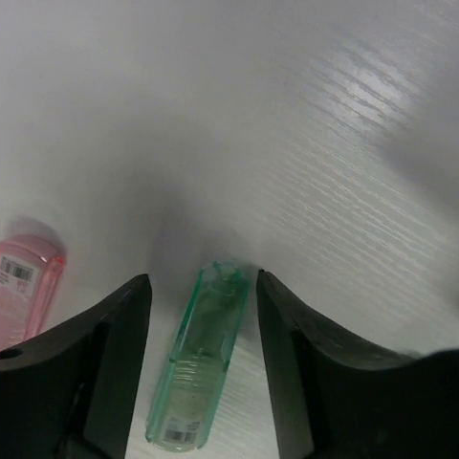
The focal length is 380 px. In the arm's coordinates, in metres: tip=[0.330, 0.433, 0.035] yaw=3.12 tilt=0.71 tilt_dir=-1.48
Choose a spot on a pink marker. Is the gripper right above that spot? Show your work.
Pink marker: pixel (27, 265)
Going straight down, the gripper lands at: (203, 281)
Offset right in the picture ≈ -0.066 m
Offset up in the picture ≈ 0.009 m
Picture right, in the arm's axes = (cos(yaw), sin(yaw)) = (cos(3.12), sin(3.12)) = (-1.000, 0.022)
Picture up, in the arm's axes = (-sin(yaw), cos(yaw)) = (-0.022, -1.000)
Move = offset right × picture right + offset up × picture up = -0.066 × (-1.000, 0.022) + 0.009 × (-0.022, -1.000) = (0.066, -0.010) m
New position = tip + move = (0.330, 0.433) + (0.066, -0.010) = (0.396, 0.423) m
Distance to move = √(0.066² + (-0.010)²) = 0.067 m
Lined up (within 0.02 m)? 0.067 ≥ 0.02, so no
